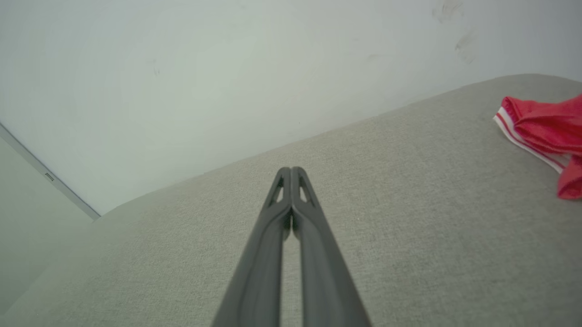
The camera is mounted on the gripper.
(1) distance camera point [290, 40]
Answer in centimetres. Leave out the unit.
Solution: 54.7
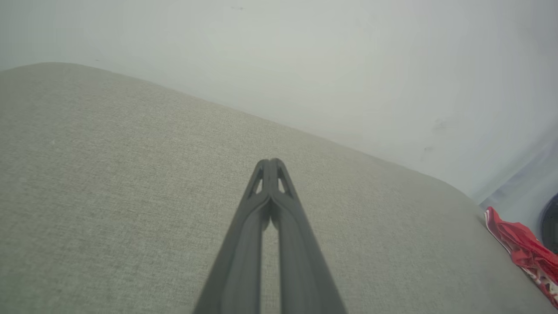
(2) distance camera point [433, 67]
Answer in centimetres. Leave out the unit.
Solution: 64.2
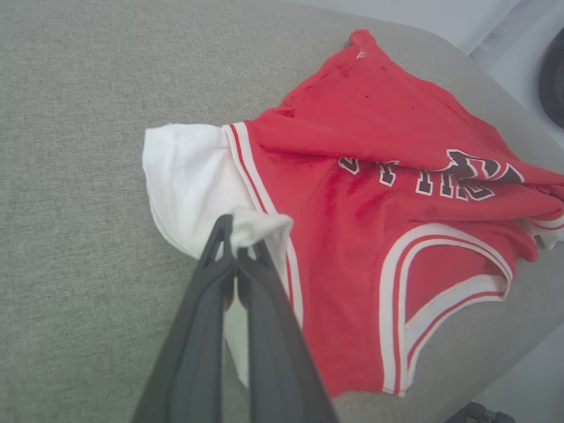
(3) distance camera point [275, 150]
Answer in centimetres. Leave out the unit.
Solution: 20.2
